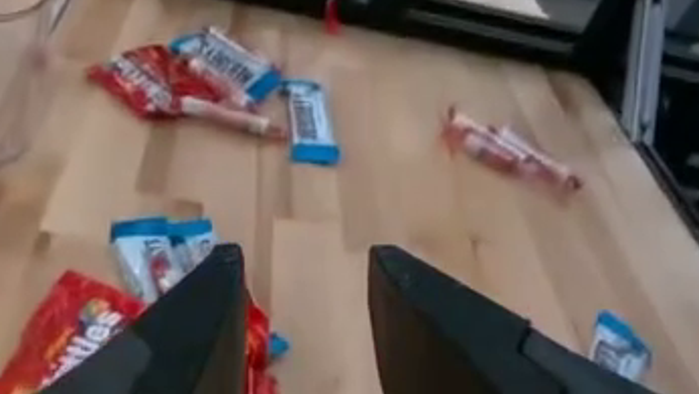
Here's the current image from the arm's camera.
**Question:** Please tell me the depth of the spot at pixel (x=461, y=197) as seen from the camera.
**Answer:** ~0.477 m

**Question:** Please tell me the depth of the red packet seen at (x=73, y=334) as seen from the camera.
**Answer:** ~0.285 m

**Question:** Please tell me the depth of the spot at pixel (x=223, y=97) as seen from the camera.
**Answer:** ~0.469 m

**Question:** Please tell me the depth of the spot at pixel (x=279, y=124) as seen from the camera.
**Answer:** ~0.477 m

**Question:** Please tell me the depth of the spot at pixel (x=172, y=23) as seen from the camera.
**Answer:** ~0.538 m

